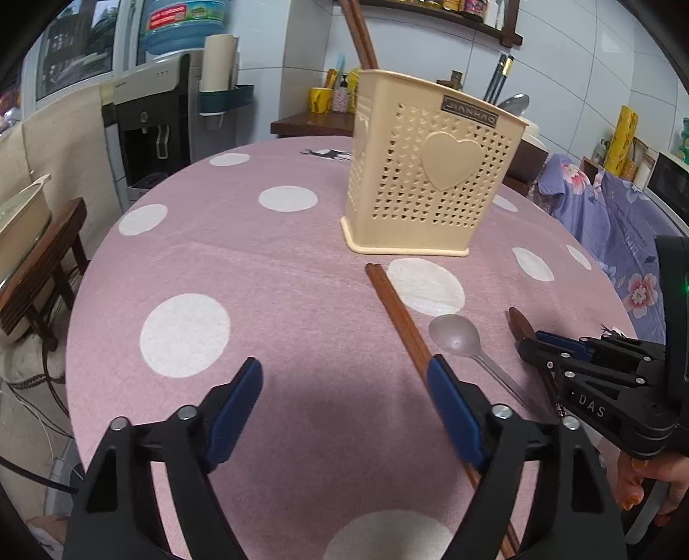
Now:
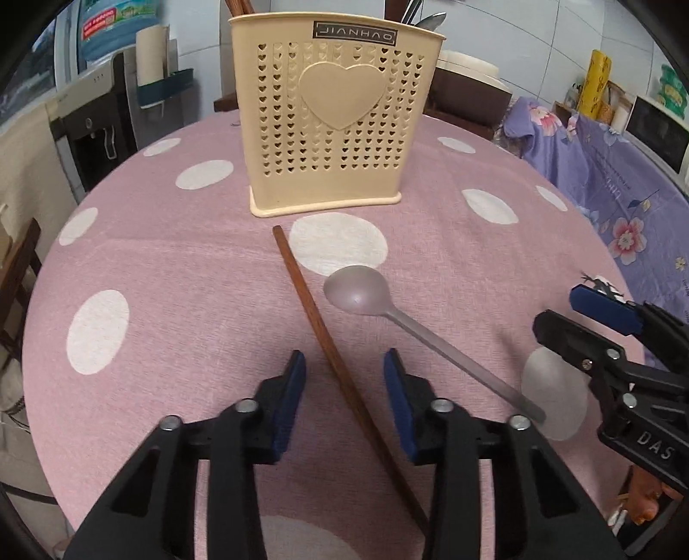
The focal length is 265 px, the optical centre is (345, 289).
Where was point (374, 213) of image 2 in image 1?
[450, 263]
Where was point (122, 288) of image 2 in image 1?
[218, 296]
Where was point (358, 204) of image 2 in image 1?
[437, 254]
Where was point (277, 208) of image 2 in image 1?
[373, 247]
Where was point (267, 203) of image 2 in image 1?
[366, 242]
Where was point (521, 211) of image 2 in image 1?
[556, 269]
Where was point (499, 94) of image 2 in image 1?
[539, 153]
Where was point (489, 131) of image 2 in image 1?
[525, 186]
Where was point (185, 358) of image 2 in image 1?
[305, 372]
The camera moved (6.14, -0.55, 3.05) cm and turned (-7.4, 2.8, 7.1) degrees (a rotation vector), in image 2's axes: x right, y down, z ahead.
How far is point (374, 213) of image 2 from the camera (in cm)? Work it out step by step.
Same point in image 1: (450, 263)
Lens distortion: too large to triangulate
Depth by eye ≈ 21.3 cm
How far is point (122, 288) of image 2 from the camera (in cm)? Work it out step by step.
Same point in image 1: (218, 296)
Lens distortion: too large to triangulate
Depth by eye ≈ 14.4 cm
